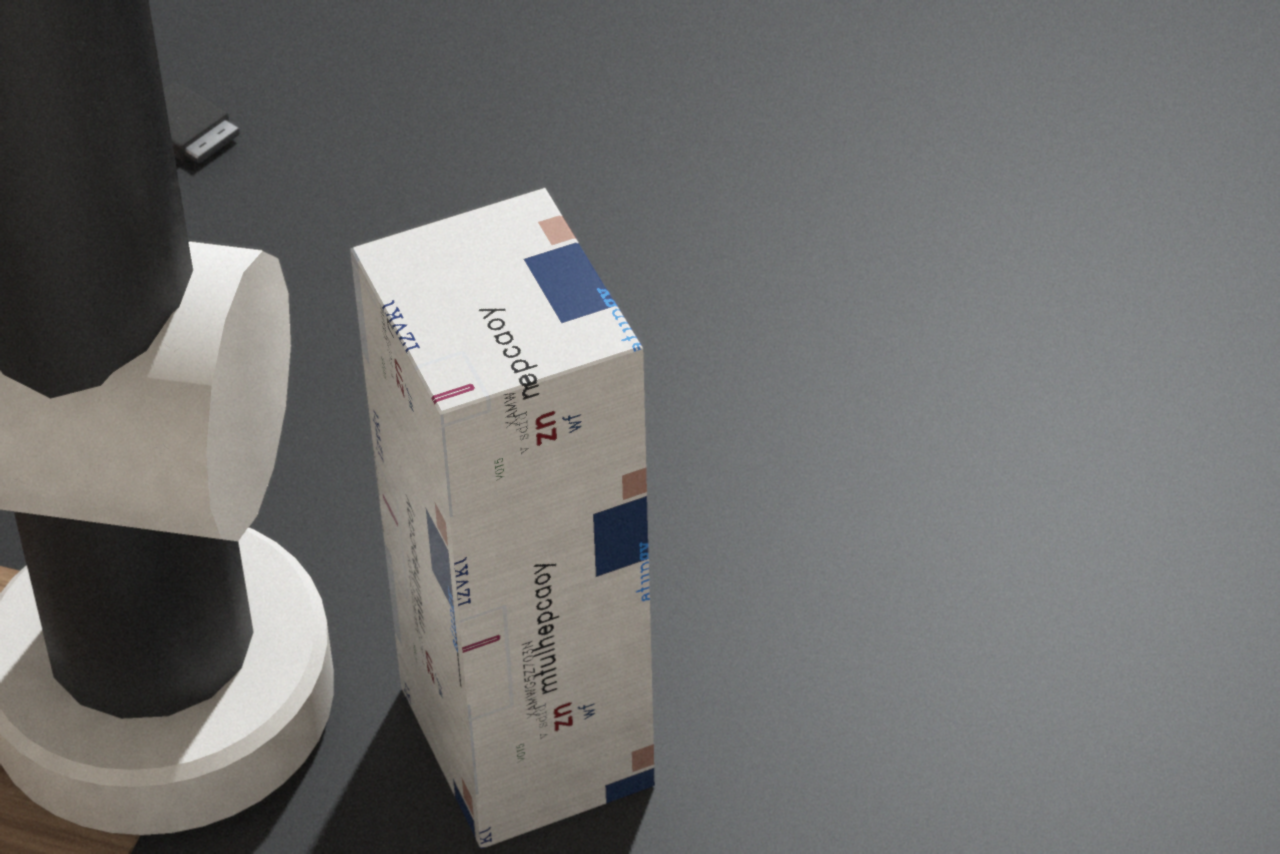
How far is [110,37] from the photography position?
0.91 meters

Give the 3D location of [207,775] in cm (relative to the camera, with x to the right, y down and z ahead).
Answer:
(-14.4, 11.6, 109.9)

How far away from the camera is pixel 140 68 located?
0.93 metres

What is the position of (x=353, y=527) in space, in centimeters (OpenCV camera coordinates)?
(-10.5, 3.7, 121.4)

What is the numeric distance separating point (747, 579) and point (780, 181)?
210 millimetres

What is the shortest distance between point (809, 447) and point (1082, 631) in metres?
0.13

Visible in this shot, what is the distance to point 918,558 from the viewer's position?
1.20m

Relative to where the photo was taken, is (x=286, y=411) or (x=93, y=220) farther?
(x=286, y=411)

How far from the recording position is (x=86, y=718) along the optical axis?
3.641 feet

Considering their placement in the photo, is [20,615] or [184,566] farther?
[20,615]

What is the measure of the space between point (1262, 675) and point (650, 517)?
0.747 ft

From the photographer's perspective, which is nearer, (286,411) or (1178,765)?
(1178,765)

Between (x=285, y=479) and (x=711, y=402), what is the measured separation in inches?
6.42

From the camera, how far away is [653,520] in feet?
3.98

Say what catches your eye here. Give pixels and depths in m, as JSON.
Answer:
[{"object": "box", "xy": [512, 510], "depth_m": 1.000}]

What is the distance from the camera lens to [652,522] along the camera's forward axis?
1.21 metres

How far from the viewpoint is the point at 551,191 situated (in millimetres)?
1334

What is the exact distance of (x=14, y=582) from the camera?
45.31 inches
